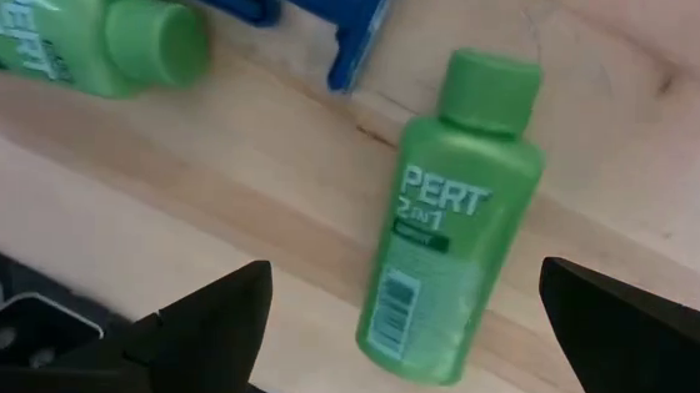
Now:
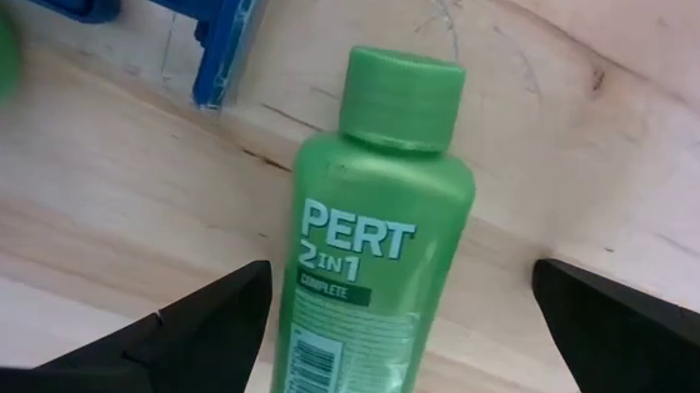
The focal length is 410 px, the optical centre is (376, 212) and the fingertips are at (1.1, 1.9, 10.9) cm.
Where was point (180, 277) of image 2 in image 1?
[294, 224]
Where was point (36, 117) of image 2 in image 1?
[212, 98]
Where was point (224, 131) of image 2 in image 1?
[347, 112]
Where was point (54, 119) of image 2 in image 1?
[224, 99]
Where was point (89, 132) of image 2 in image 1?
[246, 110]
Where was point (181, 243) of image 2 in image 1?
[300, 198]
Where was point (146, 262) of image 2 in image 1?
[273, 210]
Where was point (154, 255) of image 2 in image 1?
[280, 205]
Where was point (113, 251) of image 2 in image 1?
[251, 200]
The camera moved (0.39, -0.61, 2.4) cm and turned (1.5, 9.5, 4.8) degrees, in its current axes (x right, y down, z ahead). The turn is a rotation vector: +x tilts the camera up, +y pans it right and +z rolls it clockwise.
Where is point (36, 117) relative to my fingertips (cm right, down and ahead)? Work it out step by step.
In image 1: (212, 98)
Lens distortion: small
With the camera's turn undone = (212, 98) rotated by (-1.5, -9.5, -4.8) degrees = (119, 118)
Shift in x = 119 - 36 = 83 px
Pixels from centre = 119 - 376 = -257 px
Depth = (focal length * move right - pixels from centre * move ahead) / shift = (410 * 0.39 - (-257) * 2.4) / 83 = (159.9 - (-616.8)) / 83 = 776.7 / 83 = 9.4 cm
Right of the camera = (x - centre x) * depth / focal length = (36 - 376) * 9.4 / 410 = -7.8 cm
Down from the camera = (y - centre y) * depth / focal length = (117 - 212) * 9.4 / 410 = -2.2 cm
From the fingertips = (right, down, depth) - fingertips = (-7.8, -2.2, 9.4) - (1.1, 1.9, 10.9) = (-8.9, -4.1, -1.5) cm
If I closed now, would that point be between the fingertips? no
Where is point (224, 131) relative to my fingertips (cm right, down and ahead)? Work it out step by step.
In image 1: (347, 112)
Lens distortion: small
With the camera's turn undone = (347, 112) rotated by (-1.5, -9.5, -4.8) degrees = (270, 126)
Shift in x = 270 - 224 = 46 px
Pixels from centre = 270 - 376 = -106 px
Depth = (focal length * move right - pixels from centre * move ahead) / shift = (410 * 0.39 - (-106) * 2.4) / 46 = (159.9 - (-254.4)) / 46 = 414.3 / 46 = 9.0 cm
Right of the camera = (x - centre x) * depth / focal length = (224 - 376) * 9.0 / 410 = -3.3 cm
Down from the camera = (y - centre y) * depth / focal length = (131 - 212) * 9.0 / 410 = -1.8 cm
From the fingertips = (right, down, depth) - fingertips = (-3.3, -1.8, 9.0) - (1.1, 1.9, 10.9) = (-4.4, -3.7, -1.9) cm
If I closed now, would that point be between the fingertips? no
